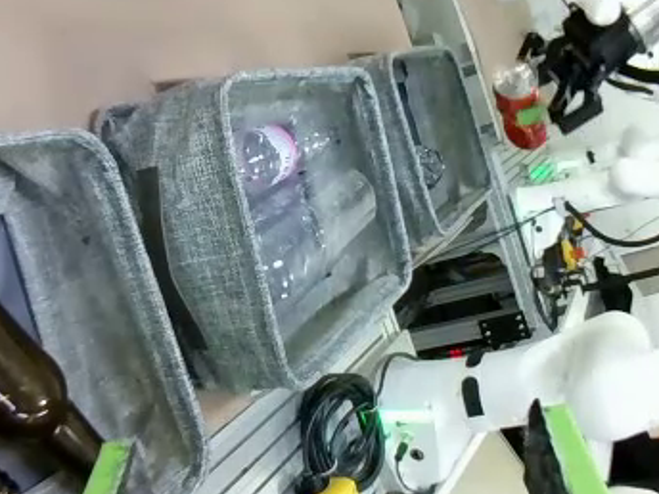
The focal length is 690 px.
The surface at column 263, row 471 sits 30 in from the camera.
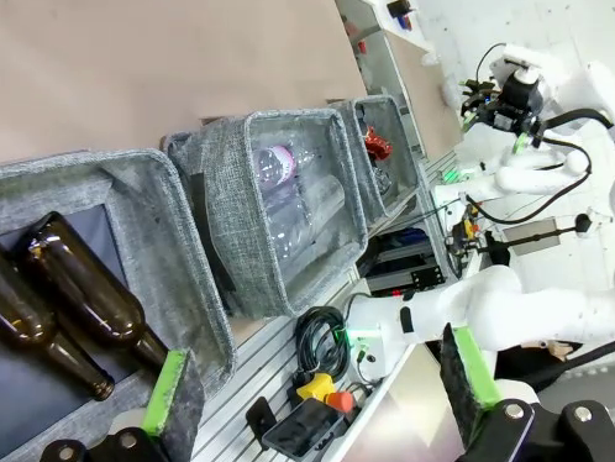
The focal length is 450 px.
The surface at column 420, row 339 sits 37 in from the camera.
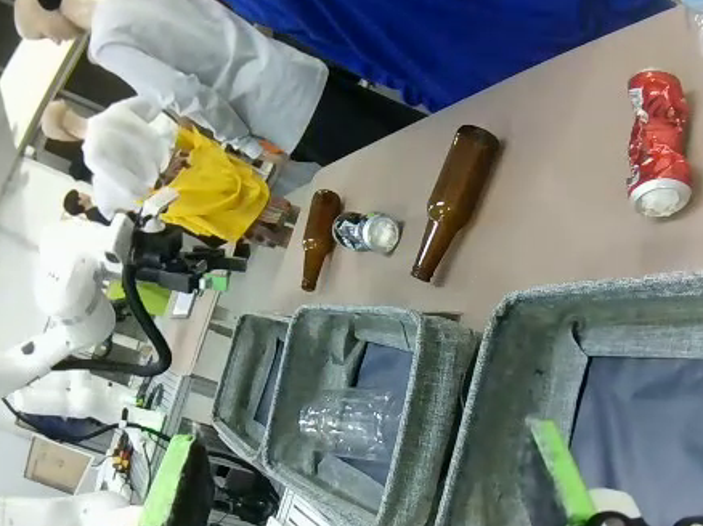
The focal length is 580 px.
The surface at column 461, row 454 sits 17 in from the camera.
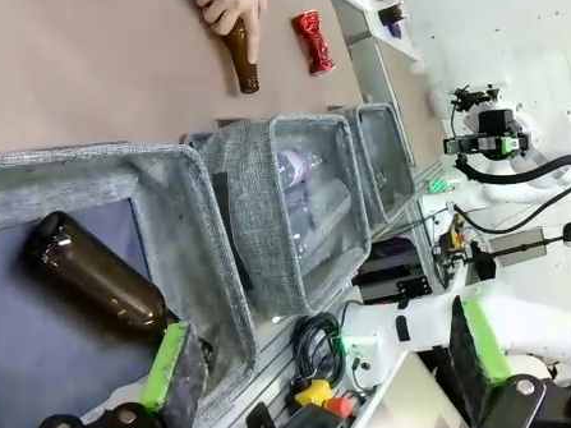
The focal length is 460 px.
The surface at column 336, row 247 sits 29 in from the camera.
